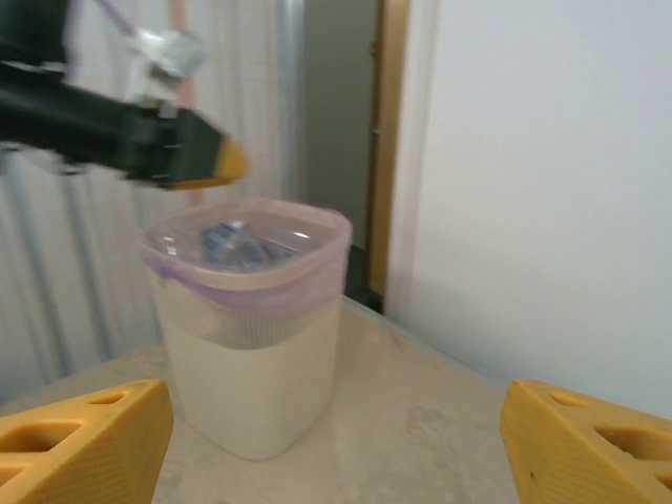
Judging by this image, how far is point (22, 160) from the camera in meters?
0.644

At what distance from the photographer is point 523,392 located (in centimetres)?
8.5

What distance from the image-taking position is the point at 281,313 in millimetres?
480

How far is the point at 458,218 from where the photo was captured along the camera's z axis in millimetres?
800

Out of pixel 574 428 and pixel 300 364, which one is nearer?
pixel 574 428

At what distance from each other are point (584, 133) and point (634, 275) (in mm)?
219

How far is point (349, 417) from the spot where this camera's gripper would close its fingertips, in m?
0.598

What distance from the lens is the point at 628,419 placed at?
7.2 cm

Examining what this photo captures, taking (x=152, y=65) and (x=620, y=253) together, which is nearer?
(x=152, y=65)

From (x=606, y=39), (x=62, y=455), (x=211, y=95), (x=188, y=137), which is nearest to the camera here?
(x=62, y=455)

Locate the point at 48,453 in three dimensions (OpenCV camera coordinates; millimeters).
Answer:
(-42, 30, 61)

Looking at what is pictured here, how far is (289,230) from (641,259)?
20.71 inches

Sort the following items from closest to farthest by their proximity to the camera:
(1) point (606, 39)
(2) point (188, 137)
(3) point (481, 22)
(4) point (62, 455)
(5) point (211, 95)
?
1. (4) point (62, 455)
2. (2) point (188, 137)
3. (1) point (606, 39)
4. (3) point (481, 22)
5. (5) point (211, 95)

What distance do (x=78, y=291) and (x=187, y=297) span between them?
40.2 cm

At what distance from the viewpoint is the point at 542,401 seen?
0.078m

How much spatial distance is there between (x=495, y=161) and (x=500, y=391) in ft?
1.301

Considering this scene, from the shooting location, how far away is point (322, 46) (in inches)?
102.77

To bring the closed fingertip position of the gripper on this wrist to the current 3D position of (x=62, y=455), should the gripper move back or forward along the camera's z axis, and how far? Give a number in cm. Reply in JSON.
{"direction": "back", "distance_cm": 3.3}

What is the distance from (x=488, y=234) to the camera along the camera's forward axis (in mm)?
758

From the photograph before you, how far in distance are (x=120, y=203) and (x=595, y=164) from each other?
2.616 ft

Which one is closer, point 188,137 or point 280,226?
point 188,137

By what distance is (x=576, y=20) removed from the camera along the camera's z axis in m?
0.570

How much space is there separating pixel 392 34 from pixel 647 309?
64.4cm

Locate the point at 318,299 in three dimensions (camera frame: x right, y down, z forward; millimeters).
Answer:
(-19, 63, 524)

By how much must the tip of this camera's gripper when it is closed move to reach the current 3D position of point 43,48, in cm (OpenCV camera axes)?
(-20.1, -17.3, 19.0)

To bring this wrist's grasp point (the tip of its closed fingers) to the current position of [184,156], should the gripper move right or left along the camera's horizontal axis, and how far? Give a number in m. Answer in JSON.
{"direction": "left", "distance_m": 0.115}

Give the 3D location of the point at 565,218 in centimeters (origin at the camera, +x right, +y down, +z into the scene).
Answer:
(36.6, -4.8, 64.9)
